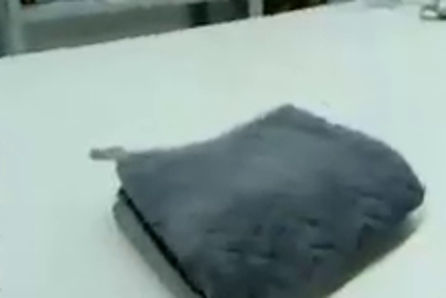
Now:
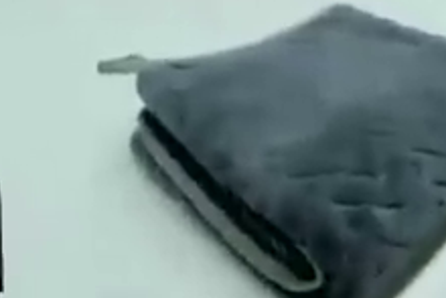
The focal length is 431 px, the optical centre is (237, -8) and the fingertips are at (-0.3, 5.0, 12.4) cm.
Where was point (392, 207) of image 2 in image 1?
[268, 257]
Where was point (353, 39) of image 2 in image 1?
[288, 134]
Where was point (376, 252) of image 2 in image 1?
[247, 286]
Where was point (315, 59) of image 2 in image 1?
[252, 150]
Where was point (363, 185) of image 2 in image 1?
[252, 242]
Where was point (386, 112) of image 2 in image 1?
[284, 191]
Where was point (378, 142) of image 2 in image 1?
[271, 212]
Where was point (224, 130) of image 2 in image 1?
[166, 203]
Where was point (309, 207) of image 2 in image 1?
[206, 253]
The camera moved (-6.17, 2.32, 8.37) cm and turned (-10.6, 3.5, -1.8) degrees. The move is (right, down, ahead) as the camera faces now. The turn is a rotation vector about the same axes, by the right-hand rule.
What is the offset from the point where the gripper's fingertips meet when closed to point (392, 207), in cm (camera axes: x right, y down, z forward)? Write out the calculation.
In image 1: (268, 257)
Lens distortion: too large to triangulate
Depth ≈ 14.7 cm
Right of the camera ≈ 6.1 cm
Down from the camera ≈ 8.5 cm
From the fingertips = (right, down, depth) − fingertips = (6.1, 8.5, 14.7) − (-0.3, 5.0, 12.4) = (6.4, 3.5, 2.3) cm
Between the fingers? no
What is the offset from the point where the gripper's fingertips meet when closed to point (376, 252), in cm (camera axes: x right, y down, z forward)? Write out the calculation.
In image 1: (247, 286)
Lens distortion: too large to triangulate
Depth ≈ 13.0 cm
Right of the camera ≈ 5.0 cm
Down from the camera ≈ 9.5 cm
From the fingertips = (right, down, depth) − fingertips = (5.0, 9.5, 13.0) − (-0.3, 5.0, 12.4) = (5.3, 4.5, 0.6) cm
Between the fingers? no
